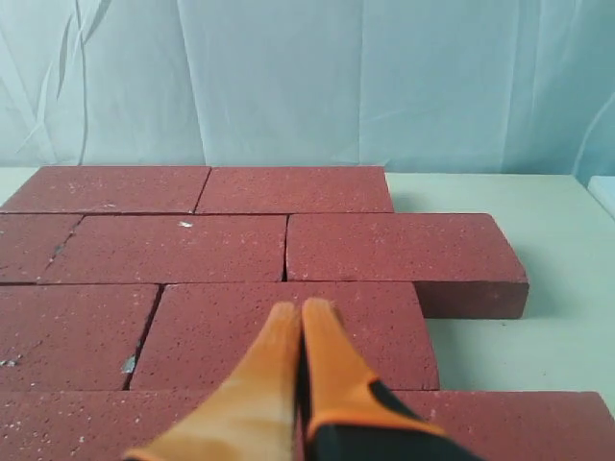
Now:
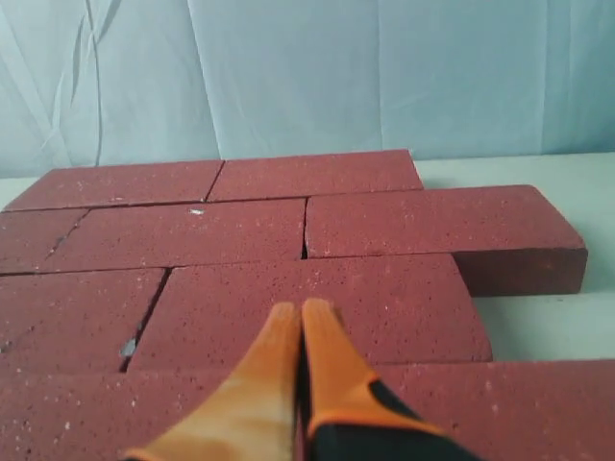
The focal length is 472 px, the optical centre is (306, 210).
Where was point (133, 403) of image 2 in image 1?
[137, 420]
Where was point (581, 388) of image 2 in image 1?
[507, 417]
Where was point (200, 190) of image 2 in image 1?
[188, 200]
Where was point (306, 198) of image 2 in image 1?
[287, 215]
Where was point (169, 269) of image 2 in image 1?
[162, 286]
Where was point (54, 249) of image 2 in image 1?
[53, 258]
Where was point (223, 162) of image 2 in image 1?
[210, 170]
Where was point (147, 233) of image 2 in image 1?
[140, 246]
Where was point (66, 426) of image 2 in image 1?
[81, 440]
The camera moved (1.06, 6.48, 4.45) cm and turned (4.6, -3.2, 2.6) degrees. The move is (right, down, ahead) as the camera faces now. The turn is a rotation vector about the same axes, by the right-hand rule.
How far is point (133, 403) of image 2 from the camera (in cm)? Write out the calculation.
Same point in image 1: (137, 420)
Lens distortion: small
With the camera's turn undone = (137, 420) rotated by (-4.6, 3.2, -2.6) degrees = (171, 470)
Disparity in y = 470 − 403 = 67 px
Pixels from centre = 470 − 210 = 260 px
Depth = (focal length × move down − pixels from centre × move ahead) / disparity = (472 × 6.48 − 260 × 4.45) / 67 = (3058.56 − 1157) / 67 = 1901.56 / 67 = 28.4 cm
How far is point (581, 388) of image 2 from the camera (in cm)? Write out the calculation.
Same point in image 1: (507, 417)
Lens distortion: small
With the camera's turn undone = (507, 417) rotated by (-4.6, 3.2, -2.6) degrees = (559, 460)
Disparity in y = 460 − 388 = 72 px
Pixels from centre = 460 − 210 = 250 px
Depth = (focal length × move down − pixels from centre × move ahead) / disparity = (472 × 6.48 − 250 × 4.45) / 72 = (3058.56 − 1112.5) / 72 = 1946.06 / 72 = 27.0 cm
